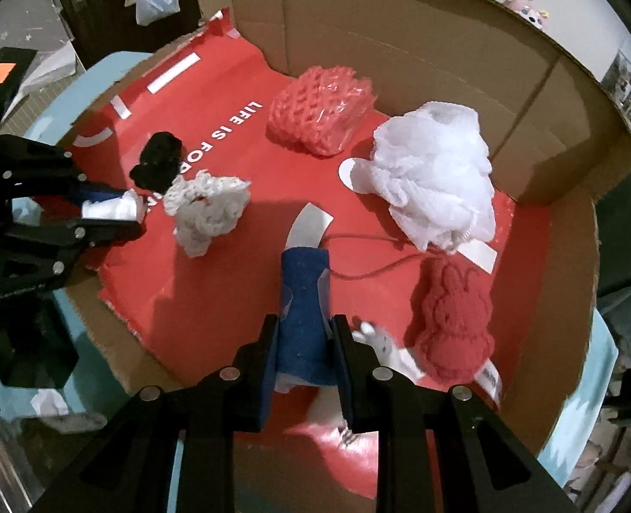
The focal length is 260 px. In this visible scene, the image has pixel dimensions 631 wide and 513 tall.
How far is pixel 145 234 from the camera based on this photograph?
0.158 m

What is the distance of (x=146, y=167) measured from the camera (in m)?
0.144

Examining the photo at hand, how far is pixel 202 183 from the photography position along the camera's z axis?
142 mm

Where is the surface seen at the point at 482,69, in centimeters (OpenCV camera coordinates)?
(11.3, -12.4, 11.7)

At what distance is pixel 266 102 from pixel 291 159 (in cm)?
7.9

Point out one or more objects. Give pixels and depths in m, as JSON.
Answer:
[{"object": "blue soft roll", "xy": [304, 308], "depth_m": 0.117}]

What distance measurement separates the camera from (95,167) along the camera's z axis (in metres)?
0.155

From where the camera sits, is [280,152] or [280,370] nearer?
[280,370]

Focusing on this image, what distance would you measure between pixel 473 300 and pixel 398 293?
0.153ft

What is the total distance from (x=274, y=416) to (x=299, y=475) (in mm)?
37

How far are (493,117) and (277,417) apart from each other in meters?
0.239

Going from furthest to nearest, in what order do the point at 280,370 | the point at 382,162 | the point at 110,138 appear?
the point at 110,138, the point at 382,162, the point at 280,370

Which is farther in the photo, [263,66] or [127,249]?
[263,66]

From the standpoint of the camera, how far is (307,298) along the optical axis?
4.72 inches

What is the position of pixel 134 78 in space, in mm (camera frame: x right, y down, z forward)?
(-151, -152, 146)

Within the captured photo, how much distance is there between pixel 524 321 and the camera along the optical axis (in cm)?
12.6

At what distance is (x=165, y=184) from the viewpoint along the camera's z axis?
16.5 cm

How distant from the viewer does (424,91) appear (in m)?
0.162
